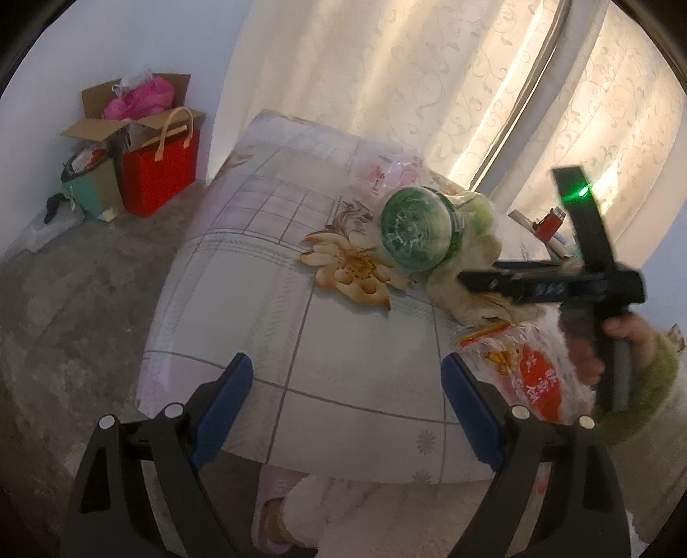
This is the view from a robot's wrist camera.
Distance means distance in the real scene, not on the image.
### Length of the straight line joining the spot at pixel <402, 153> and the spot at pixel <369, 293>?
Around 7.2 inches.

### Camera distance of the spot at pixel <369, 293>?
The spot at pixel <369, 293> sits about 7.6 inches away.

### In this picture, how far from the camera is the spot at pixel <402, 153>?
Its depth is about 10.7 inches.

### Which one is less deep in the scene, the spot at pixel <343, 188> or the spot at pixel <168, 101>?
It looks like the spot at pixel <343, 188> is nearer.

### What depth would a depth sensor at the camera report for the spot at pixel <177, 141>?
28.2 inches or so.

